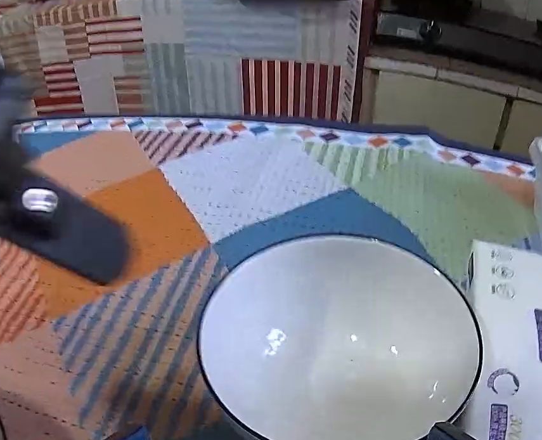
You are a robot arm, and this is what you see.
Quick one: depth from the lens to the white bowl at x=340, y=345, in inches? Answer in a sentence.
The z-distance from the camera to the white bowl at x=340, y=345 is 8.6 in.
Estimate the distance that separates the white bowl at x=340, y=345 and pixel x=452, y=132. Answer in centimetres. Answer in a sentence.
Measured in 3D, the distance from the white bowl at x=340, y=345 to pixel x=452, y=132 is 102.2 cm.
